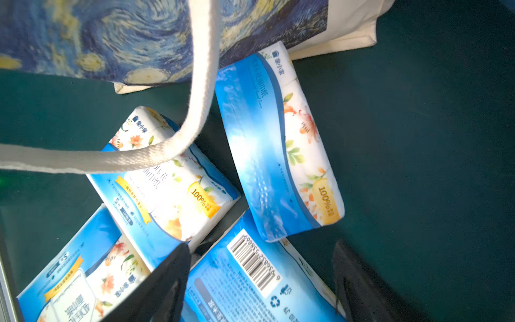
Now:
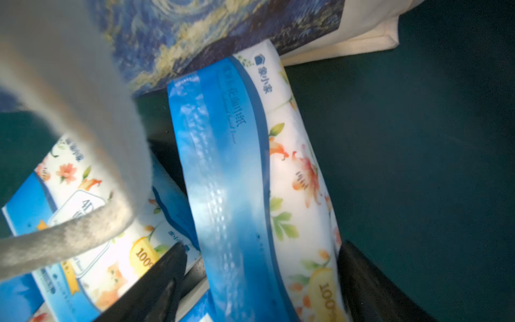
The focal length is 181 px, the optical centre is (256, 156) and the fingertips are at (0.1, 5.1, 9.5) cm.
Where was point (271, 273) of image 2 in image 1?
[289, 184]
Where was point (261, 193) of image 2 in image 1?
[279, 138]
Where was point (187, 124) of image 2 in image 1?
[228, 98]
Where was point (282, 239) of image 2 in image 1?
[294, 164]
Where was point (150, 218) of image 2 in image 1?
[198, 171]
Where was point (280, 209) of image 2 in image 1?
[292, 146]
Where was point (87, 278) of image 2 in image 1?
[156, 212]
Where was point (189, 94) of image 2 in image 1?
[229, 78]
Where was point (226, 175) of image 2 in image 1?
[256, 129]
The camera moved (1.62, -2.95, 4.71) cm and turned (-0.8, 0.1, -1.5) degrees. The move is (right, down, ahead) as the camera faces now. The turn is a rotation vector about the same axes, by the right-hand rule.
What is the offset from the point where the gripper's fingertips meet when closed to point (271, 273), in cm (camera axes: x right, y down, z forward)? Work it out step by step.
Same point in image 1: (289, 184)
Lens distortion: small
Corrected for the turn = (289, 184) rotated by (0.8, -0.1, 1.5) degrees = (288, 182)
Disparity in y = 182 - 273 = -91 px
Pixels from centre = 182 - 156 = 26 px
Depth = (focal length · move down - pixels from centre · move ahead) / disparity = (181 · (-2.95) - 26 · 4.71) / (-91) = (-533.95 - 122.46) / (-91) = -656.41 / (-91) = 7.2 cm
Right of the camera ≈ 0.6 cm
Down from the camera ≈ 4.4 cm
Offset = (right, down, depth) - fingertips = (0.6, 4.4, 7.2) - (0.1, 5.1, 9.5) = (0.5, -0.7, -2.3) cm
Between the fingers? maybe
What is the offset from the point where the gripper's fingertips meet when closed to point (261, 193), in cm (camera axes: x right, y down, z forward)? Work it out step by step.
Same point in image 1: (279, 138)
Lens distortion: small, but non-square pixels can throw off triangulation
Depth by eye ≈ 8.2 cm
Right of the camera = (x - centre x) · depth / focal length = (261 - 256) · 8.2 / 181 = 0.2 cm
Down from the camera = (y - centre y) · depth / focal length = (193 - 156) · 8.2 / 181 = 1.7 cm
Offset = (right, down, depth) - fingertips = (0.2, 1.7, 8.2) - (0.1, 5.1, 9.5) = (0.1, -3.4, -1.3) cm
Between the fingers? no
